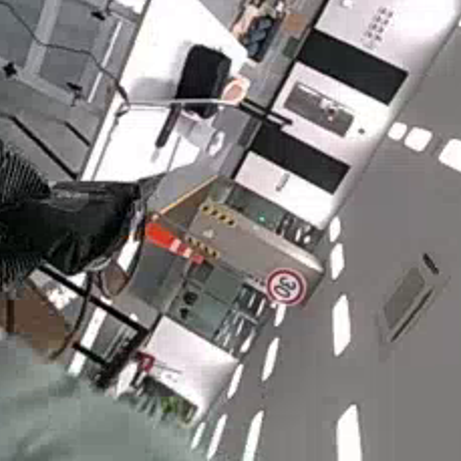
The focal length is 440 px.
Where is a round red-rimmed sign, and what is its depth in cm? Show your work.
Location: (286, 284)
Opposite edges: (269, 281), (304, 290)
Apparent span = √((304 − 269)² + (290 − 281)²) = 36 px
Physical span ≈ 39.9 cm
Depth = focal length × physical span ÷ apparent span = 440 × 39.9 ÷ 36 = 487.7 cm
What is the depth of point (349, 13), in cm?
853.6
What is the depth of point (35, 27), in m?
1.729
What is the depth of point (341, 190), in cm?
930.3
